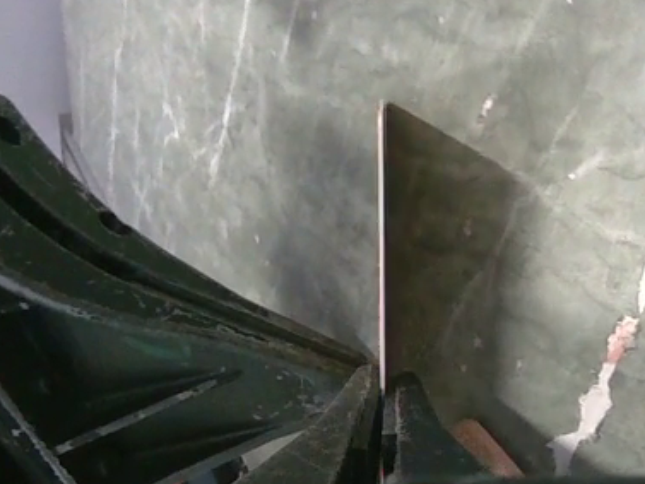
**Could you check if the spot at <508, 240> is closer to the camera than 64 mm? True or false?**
False

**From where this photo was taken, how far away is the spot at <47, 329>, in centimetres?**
About 16.9 cm

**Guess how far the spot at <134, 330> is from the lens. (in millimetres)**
About 163 mm

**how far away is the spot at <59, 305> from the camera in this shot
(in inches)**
About 6.0 in

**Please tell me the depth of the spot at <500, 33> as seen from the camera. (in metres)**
About 0.128 m

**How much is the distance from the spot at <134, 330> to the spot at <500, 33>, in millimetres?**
About 104 mm

